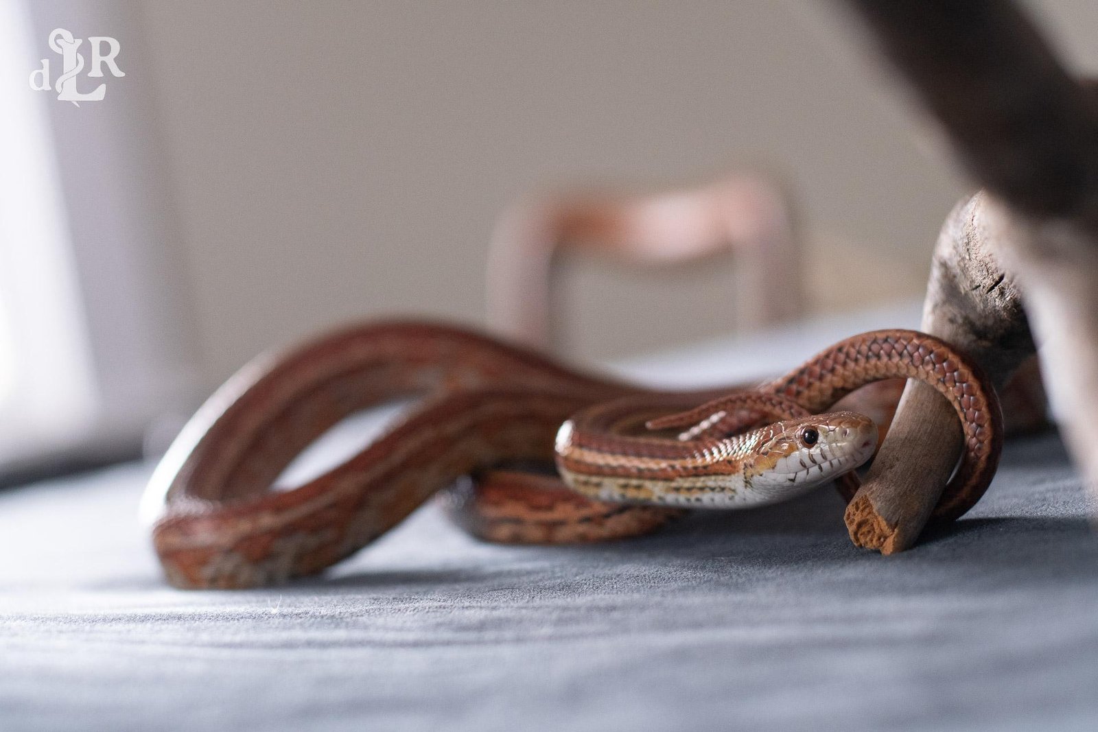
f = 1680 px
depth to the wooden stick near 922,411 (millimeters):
376
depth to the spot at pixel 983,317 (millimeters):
371
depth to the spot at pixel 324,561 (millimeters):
478
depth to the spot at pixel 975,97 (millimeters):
282
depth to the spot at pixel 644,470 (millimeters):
423
